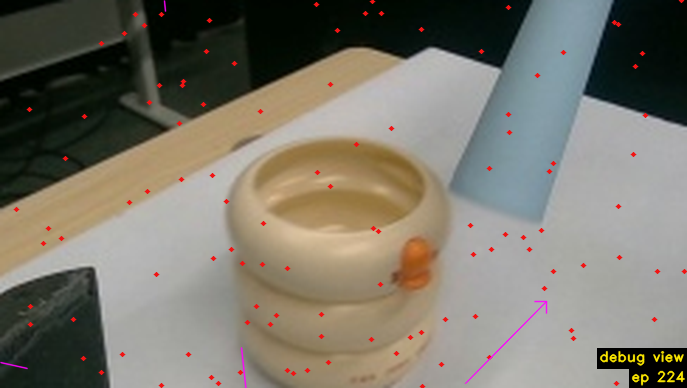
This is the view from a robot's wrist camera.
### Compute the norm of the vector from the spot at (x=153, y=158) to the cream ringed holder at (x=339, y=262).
~321 mm

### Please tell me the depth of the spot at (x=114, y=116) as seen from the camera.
~1954 mm

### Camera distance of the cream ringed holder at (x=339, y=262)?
~247 mm

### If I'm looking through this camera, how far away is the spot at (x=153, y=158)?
~520 mm

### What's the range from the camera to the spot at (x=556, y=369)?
~317 mm

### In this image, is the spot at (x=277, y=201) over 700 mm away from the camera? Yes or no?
No

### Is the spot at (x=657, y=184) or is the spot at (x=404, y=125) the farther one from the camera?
The spot at (x=404, y=125)

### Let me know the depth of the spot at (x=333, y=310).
~262 mm

